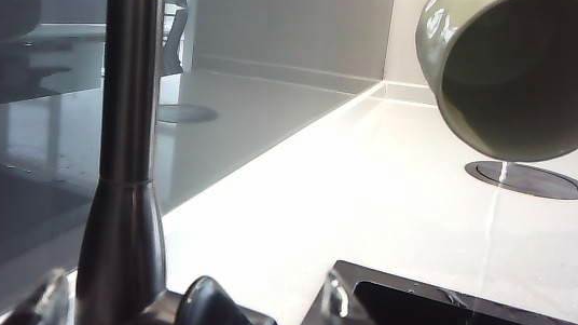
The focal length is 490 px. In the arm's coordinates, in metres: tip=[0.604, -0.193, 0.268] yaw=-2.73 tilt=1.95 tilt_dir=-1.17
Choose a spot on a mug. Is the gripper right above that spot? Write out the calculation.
Mug: at (495, 36)
Spot straight below the gripper: below the picture
Gap right in the picture: about 0.165 m
Gap up in the picture: about 0.216 m
Picture right, in the arm's axes = (cos(yaw), sin(yaw)) = (cos(-2.73), sin(-2.73)) = (-0.916, -0.400)
Picture up, in the arm's axes = (-sin(yaw), cos(yaw)) = (0.400, -0.916)
Move = gap right * picture right + gap up * picture up = 0.165 * (-0.916, -0.400) + 0.216 * (0.400, -0.916) = (-0.065, -0.264) m
Goal = tip + move = (0.604, -0.193) + (-0.065, -0.264) = (0.539, -0.457) m
Distance to move = sqrt((-0.065)^2 + (-0.264)^2) = 0.272 m
Lined up (within 0.02 m)? 0.272 >= 0.02, so no
